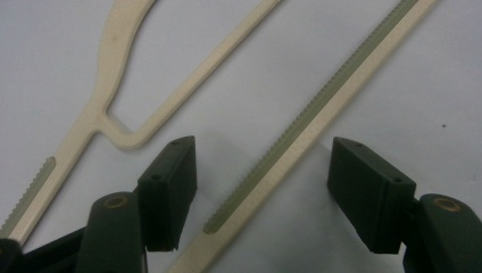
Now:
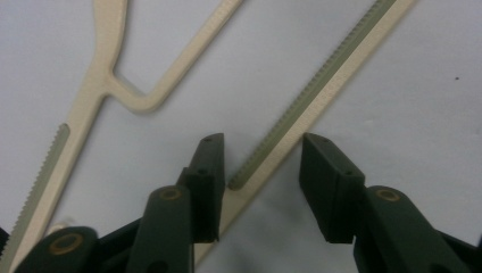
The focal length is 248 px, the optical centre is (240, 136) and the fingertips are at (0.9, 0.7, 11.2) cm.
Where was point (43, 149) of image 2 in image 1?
[27, 181]
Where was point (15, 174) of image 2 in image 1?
out of view
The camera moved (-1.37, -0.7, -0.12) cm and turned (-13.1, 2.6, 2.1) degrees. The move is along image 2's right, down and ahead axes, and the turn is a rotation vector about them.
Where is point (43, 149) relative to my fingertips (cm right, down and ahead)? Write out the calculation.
Same point in image 1: (27, 181)
Lens distortion: small
With the camera's turn undone = (27, 181) rotated by (13.1, -2.6, -2.1) degrees = (12, 133)
Shift in x = 12 - 43 = -31 px
Pixels from centre = 12 - 240 = -228 px
Depth = (focal length * move right - pixels from centre * move ahead) / shift = (248 * (-1.37) - (-228) * (-0.12)) / (-31) = (-339.76 - 27.36) / (-31) = -367.12 / (-31) = 11.8 cm
Right of the camera = (x - centre x) * depth / focal length = (43 - 240) * 11.8 / 248 = -9.4 cm
Down from the camera = (y - centre y) * depth / focal length = (149 - 136) * 11.8 / 248 = 0.6 cm
From the fingertips = (right, down, depth) - fingertips = (-9.4, 0.6, 11.8) - (0.9, 0.7, 11.2) = (-10.3, -0.1, 0.6) cm
Between the fingers? no
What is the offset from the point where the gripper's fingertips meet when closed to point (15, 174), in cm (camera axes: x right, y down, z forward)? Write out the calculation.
Same point in image 1: out of view, so can't triangulate
Depth by eye ~ 11.8 cm
Right of the camera = (x - centre x) * depth / focal length = (15 - 240) * 11.8 / 248 = -10.7 cm
Down from the camera = (y - centre y) * depth / focal length = (174 - 136) * 11.8 / 248 = 1.8 cm
From the fingertips = (right, down, depth) - fingertips = (-10.7, 1.8, 11.8) - (0.9, 0.7, 11.2) = (-11.6, 1.1, 0.6) cm
Between the fingers? no
